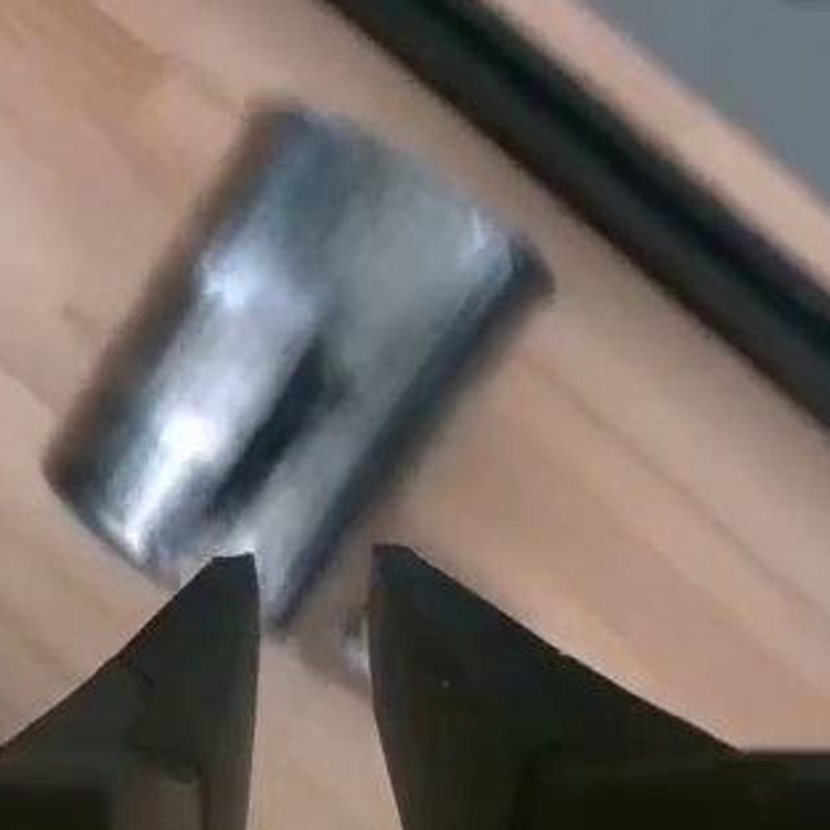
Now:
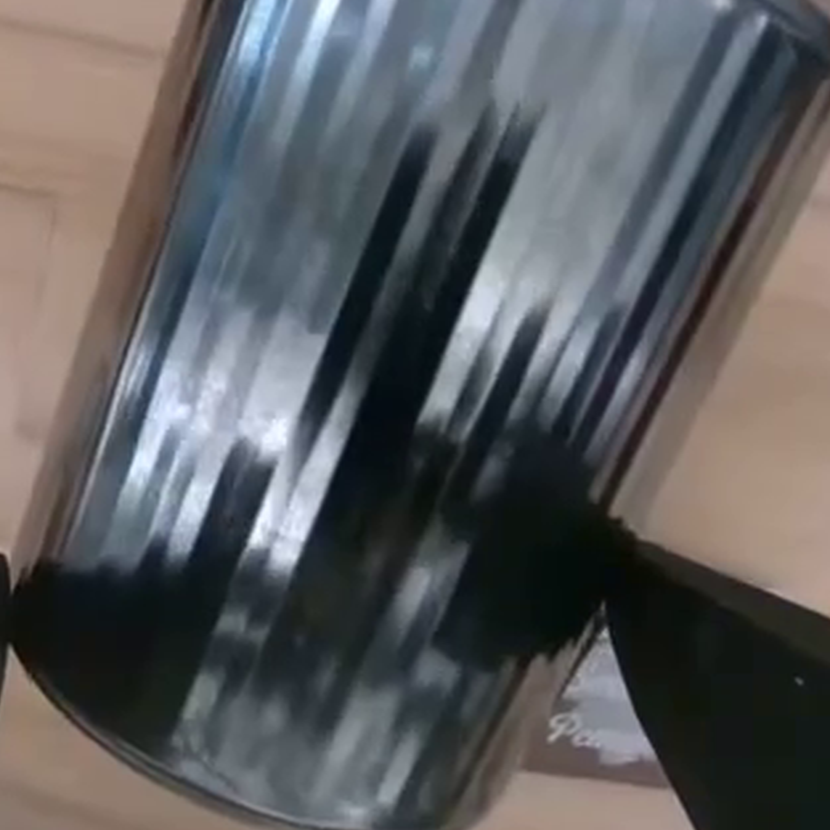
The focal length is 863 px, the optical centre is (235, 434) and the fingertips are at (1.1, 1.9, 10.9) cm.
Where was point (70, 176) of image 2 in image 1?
[162, 165]
